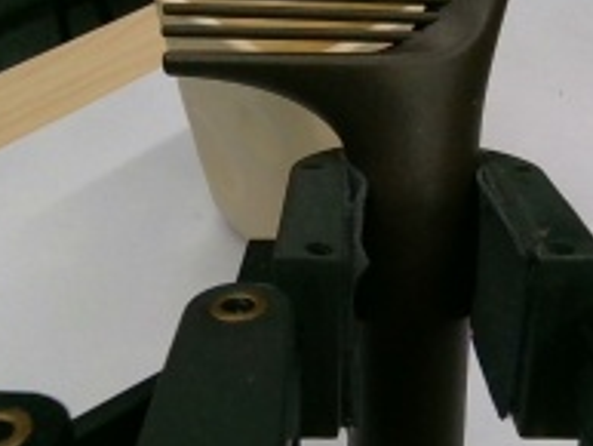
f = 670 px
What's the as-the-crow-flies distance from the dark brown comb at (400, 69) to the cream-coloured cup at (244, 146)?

13.8 cm

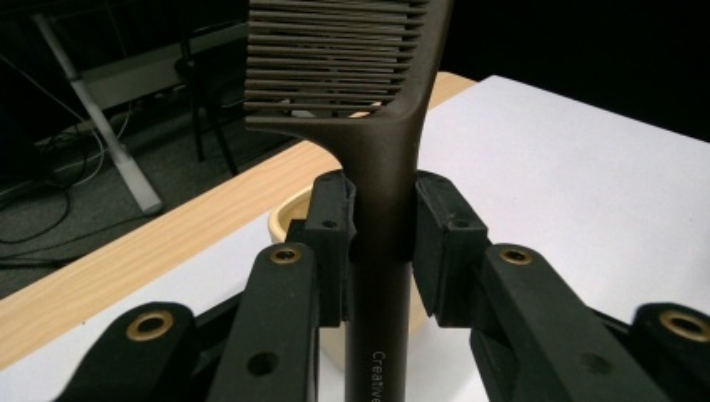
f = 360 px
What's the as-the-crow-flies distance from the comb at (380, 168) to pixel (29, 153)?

164.2 cm

